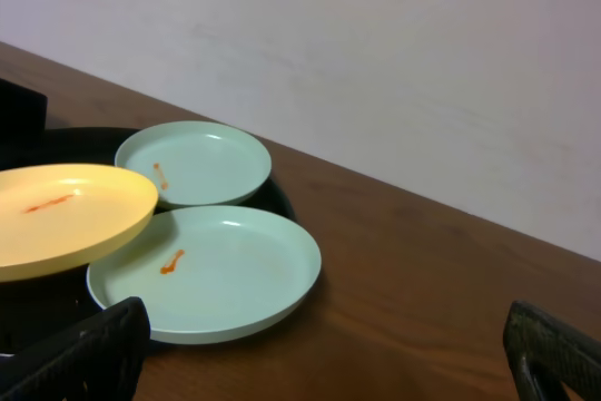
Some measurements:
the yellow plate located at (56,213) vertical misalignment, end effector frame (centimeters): down 7.7
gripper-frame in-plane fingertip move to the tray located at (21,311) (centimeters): left 21.8 and down 11.0
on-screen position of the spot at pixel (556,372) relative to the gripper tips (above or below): below
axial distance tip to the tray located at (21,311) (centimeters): 12.8
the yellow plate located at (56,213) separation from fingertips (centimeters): 33.8
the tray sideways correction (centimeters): left 21.8
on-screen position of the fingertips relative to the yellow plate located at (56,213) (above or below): below
